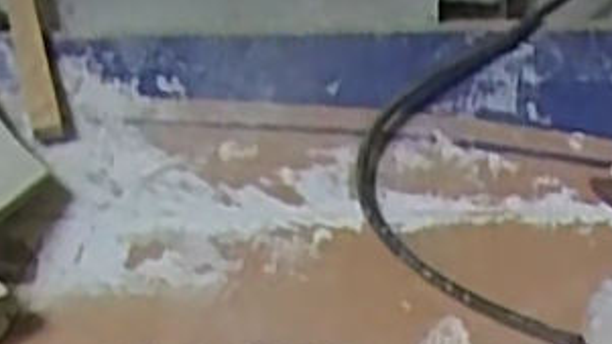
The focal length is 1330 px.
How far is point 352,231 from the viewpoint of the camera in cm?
63.9

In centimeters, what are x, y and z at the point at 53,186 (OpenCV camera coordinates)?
(-12.6, 0.7, 67.0)

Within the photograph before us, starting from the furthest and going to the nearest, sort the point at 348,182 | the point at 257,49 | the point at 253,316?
the point at 257,49
the point at 348,182
the point at 253,316

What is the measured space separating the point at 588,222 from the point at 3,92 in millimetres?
318

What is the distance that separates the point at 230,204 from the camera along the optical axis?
0.66 metres

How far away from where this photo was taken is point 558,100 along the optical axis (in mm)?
697

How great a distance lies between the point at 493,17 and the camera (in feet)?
2.44

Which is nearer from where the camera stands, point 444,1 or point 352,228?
point 352,228

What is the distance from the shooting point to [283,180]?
2.201 feet

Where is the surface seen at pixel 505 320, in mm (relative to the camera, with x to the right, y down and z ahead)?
(90, 67, 597)

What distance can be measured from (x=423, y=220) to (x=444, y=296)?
0.05 m

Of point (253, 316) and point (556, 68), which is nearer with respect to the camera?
point (253, 316)

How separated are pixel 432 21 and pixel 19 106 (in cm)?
24.0

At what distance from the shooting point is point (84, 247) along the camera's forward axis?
645 millimetres

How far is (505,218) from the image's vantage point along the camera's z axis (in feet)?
2.12

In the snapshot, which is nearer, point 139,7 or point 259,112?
point 259,112

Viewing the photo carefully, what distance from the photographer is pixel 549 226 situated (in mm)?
643

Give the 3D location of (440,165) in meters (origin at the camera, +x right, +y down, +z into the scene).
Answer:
(0.068, -0.003, 0.674)

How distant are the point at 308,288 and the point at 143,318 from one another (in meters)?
0.08

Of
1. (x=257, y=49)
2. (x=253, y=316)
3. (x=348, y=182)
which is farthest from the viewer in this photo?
(x=257, y=49)

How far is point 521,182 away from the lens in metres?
0.66

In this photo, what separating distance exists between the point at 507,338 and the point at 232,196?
0.527ft

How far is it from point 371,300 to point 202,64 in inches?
7.47
